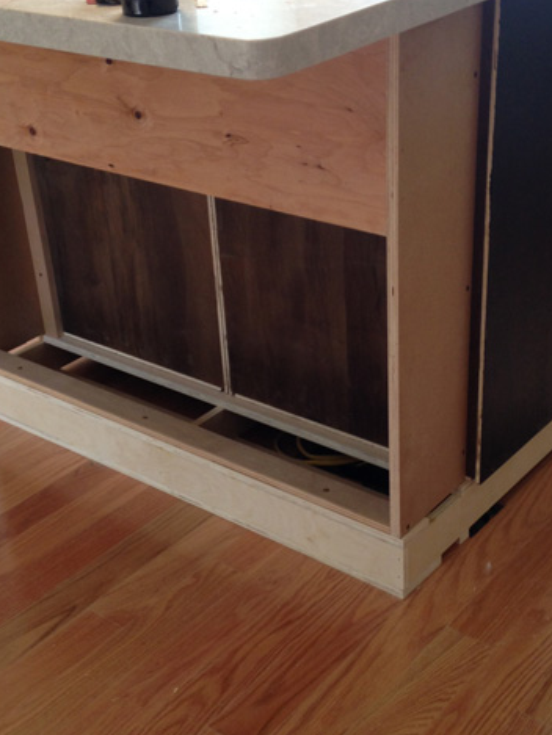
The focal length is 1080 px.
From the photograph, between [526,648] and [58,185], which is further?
[58,185]

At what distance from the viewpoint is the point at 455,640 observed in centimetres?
150

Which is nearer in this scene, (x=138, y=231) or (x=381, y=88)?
(x=381, y=88)

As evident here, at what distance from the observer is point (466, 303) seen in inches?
59.5

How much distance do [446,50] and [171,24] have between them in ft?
1.27

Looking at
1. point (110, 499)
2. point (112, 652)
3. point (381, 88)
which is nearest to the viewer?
point (381, 88)

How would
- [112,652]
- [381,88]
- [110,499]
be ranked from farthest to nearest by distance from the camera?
[110,499] → [112,652] → [381,88]

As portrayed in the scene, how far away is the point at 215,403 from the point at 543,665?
74 centimetres

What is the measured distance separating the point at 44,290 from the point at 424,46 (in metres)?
1.08

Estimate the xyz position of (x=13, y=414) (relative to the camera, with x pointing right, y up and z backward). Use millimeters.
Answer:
(-503, -90, -2060)

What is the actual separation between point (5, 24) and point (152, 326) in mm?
814

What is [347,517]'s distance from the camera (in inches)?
62.4

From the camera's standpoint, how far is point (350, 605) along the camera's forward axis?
1573mm

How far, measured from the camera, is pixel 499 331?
60.6 inches

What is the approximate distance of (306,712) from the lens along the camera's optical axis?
1391 mm

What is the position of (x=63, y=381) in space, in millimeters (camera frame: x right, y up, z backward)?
(-386, -26, -1957)

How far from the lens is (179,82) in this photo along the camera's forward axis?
1455mm

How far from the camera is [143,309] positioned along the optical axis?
1.98 meters

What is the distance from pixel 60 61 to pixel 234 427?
2.20 feet

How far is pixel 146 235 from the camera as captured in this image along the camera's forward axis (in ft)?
6.15

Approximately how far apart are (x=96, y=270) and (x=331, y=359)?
0.56 m

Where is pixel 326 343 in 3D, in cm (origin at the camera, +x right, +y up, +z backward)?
(8, 4, -169)
